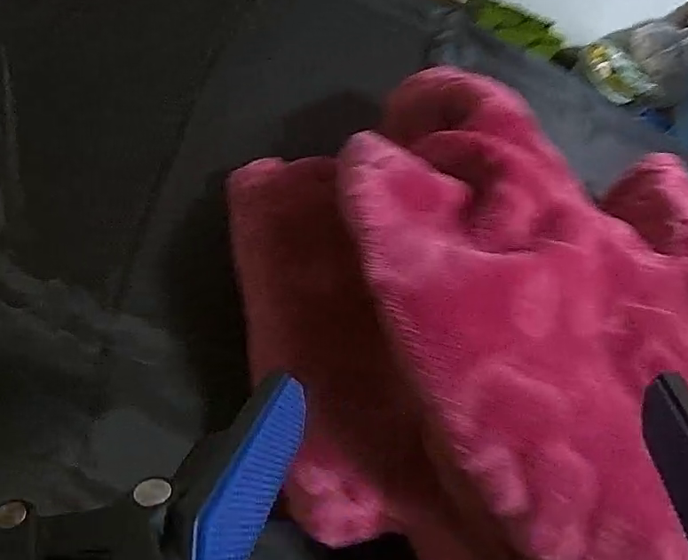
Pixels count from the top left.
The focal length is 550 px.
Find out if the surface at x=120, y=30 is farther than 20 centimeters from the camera yes
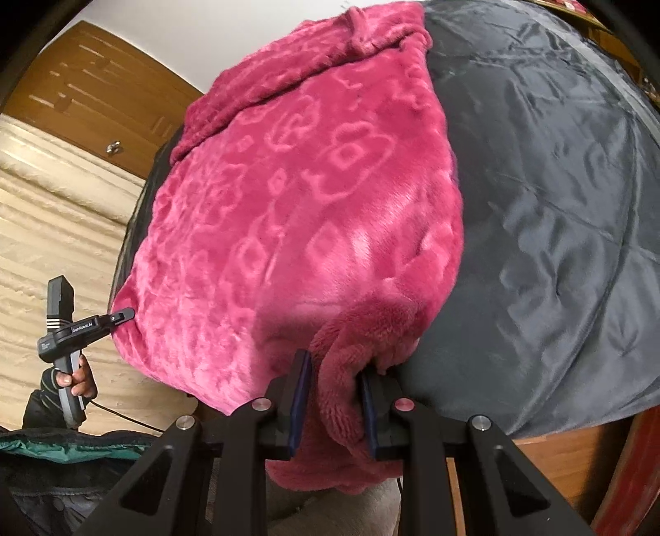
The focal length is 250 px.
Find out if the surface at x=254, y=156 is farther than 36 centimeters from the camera no
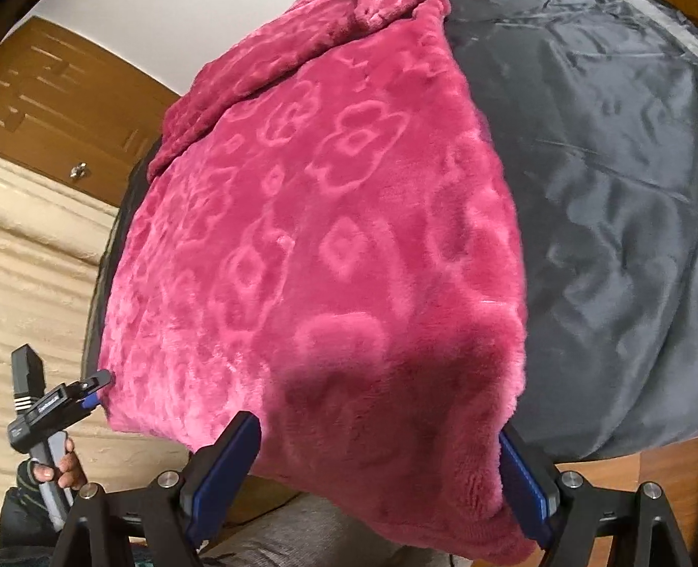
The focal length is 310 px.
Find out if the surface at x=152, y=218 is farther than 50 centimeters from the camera no
